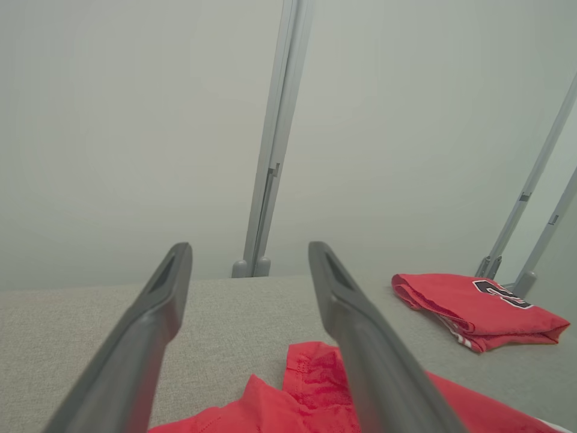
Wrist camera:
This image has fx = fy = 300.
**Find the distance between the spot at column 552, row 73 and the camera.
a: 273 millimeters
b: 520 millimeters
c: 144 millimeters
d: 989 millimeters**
d

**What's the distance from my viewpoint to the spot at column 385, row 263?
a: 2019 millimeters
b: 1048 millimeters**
b

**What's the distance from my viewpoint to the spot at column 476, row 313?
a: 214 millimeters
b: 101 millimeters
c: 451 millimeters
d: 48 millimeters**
c

